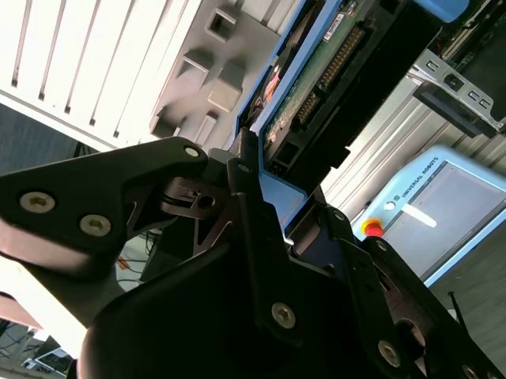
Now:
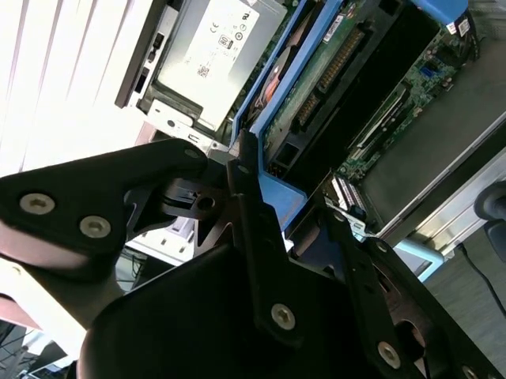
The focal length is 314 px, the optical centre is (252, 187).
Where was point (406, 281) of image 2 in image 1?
on the gripper
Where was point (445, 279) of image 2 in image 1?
[470, 261]
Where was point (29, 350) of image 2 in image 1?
[35, 336]
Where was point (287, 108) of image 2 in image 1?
moved
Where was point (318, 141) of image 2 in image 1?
moved
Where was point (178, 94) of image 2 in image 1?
out of view
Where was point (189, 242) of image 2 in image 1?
hidden
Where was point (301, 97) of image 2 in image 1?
moved
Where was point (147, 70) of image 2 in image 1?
out of view
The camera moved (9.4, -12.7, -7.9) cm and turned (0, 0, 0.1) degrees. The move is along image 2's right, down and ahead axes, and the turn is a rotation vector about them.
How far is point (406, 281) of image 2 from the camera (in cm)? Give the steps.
Same point in image 1: it moves with the camera, so can't triangulate
Estimated depth ≈ 10.6 cm
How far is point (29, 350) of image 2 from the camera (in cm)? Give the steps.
Same point in image 1: (35, 336)
Lens distortion: small
With the camera's turn undone = (35, 336) rotated by (0, 0, -0.1) degrees = (35, 336)
Shift in y = 336 − 350 = -14 px
Pixels from centre = 336 − 187 = 149 px
Depth = (focal length × move down − pixels from centre × move ahead) / shift = (314 × (-12.7) − 149 × (-7.9)) / (-14) = (-3987.8 − (-1177.1)) / (-14) = -2810.7 / (-14) = 200.8 cm
